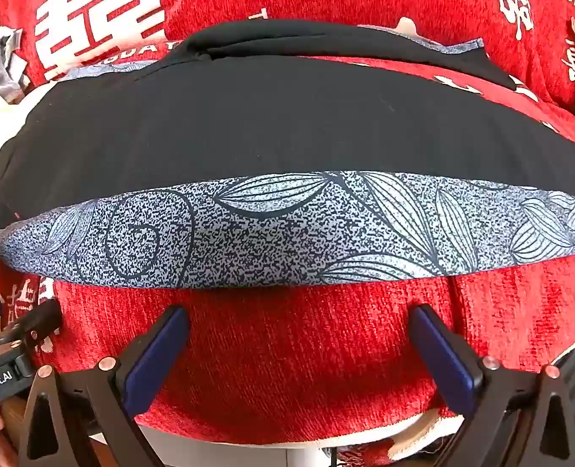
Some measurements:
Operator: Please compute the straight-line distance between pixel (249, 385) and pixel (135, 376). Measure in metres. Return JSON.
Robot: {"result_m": 0.050}
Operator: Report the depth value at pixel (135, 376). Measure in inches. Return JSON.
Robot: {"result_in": 2.5}
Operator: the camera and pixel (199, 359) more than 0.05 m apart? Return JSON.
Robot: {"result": true}
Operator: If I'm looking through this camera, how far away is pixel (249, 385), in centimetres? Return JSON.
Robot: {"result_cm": 9.6}
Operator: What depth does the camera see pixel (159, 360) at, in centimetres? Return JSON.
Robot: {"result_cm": 7.9}
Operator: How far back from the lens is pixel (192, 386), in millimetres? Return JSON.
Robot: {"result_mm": 96}
